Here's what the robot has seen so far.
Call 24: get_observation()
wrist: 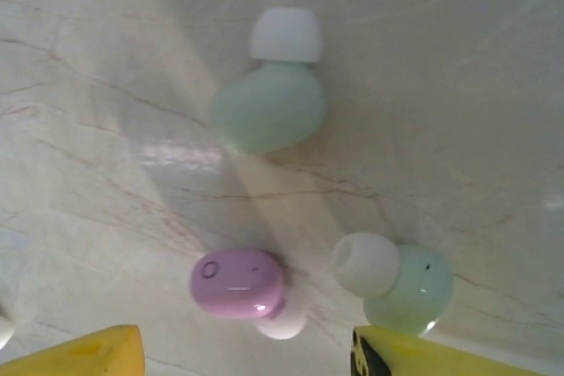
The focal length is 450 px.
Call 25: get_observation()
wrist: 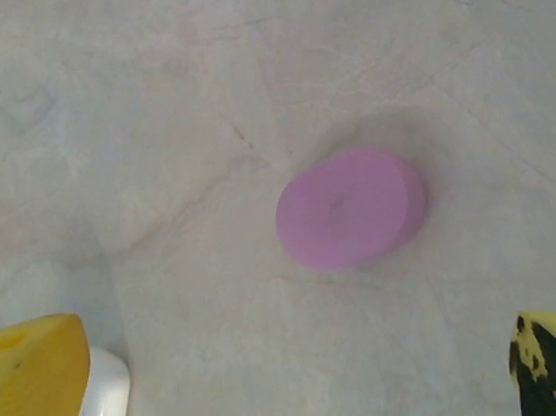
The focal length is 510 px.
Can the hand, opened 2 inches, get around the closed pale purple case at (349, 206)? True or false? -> true
